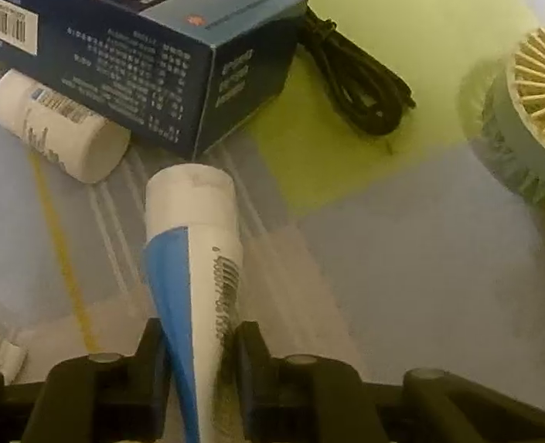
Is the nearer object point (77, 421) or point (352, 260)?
point (77, 421)

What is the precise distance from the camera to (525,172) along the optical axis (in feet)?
0.62

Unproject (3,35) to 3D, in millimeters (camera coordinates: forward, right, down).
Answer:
(175, -91, -64)

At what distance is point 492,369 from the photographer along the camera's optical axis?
6.88 inches

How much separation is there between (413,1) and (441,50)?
0.03 m

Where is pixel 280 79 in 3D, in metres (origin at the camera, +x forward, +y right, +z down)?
(0.201, 0.003, -0.050)

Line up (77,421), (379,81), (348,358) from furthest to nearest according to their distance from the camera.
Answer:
(379,81) > (348,358) > (77,421)

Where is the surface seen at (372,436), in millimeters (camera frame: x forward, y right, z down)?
(78, 15, 31)

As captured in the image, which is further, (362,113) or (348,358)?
(362,113)

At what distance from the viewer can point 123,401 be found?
96 millimetres

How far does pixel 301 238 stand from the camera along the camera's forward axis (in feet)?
0.63

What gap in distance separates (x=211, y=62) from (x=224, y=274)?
0.182ft

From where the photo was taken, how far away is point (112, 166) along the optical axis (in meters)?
0.20

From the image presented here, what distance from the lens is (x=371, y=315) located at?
18.2cm

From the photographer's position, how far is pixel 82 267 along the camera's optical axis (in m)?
0.18

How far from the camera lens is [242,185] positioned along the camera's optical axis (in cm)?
19.9

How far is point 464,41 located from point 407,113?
0.166ft

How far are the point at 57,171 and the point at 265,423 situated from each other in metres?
0.14

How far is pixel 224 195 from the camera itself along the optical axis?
165 mm

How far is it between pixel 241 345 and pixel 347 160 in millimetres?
99

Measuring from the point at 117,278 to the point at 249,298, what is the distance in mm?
43

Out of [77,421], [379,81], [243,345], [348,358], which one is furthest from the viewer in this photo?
[379,81]

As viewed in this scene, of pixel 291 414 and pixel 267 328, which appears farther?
pixel 267 328
